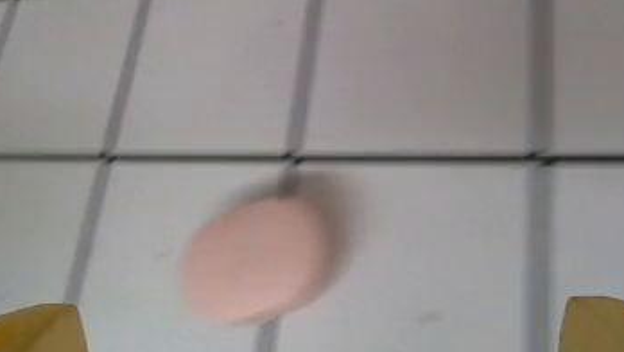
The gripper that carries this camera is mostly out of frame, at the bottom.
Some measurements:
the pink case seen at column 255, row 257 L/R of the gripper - Left
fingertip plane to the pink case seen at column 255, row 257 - 0.135 metres
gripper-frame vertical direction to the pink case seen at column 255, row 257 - Down
